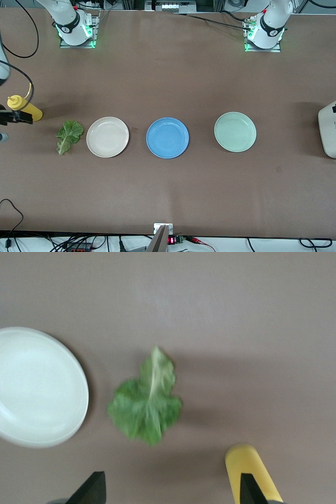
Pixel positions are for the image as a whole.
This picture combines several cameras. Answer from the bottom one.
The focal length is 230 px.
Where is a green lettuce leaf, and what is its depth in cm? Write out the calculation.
Pixel: (146, 400)
Opposite edges: (122, 432), (175, 374)
Size in pixels = √((175 - 122)² + (432 - 374)²) = 79 px
Actual size ≈ 14.4 cm
Depth = focal length × actual size / size in pixels = 230 × 14.4 / 79 = 41.9 cm
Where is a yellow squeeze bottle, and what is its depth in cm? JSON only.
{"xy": [242, 461], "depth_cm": 38.7}
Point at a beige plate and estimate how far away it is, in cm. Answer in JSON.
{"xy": [38, 385], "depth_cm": 39.0}
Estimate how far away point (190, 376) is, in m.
0.390
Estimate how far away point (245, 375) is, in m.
0.390
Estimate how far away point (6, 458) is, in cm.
43.3
